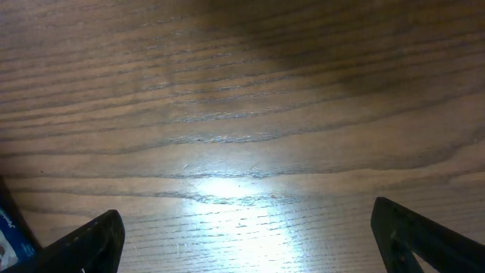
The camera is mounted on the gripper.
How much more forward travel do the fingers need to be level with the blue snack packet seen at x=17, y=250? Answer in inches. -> 2.3in
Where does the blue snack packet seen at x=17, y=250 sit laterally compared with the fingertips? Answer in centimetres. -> left 16.8cm
